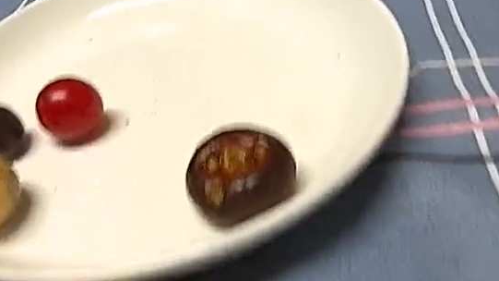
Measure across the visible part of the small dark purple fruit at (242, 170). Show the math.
Physical span ≈ 4.0 cm
Edges: (191, 196), (287, 148)
Apparent span = √((287 - 191)² + (196 - 148)²) = 107 px
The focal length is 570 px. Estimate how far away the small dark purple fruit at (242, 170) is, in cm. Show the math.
Depth = focal length × physical span / apparent span = 570 × 4.0 / 107 = 21.3 cm
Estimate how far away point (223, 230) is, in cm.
21.6
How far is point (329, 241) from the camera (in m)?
0.210
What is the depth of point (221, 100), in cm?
27.4
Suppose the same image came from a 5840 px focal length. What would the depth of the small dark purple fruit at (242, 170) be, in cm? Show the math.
Depth = focal length × physical span / apparent span = 5840 × 4.0 / 107 = 218.3 cm
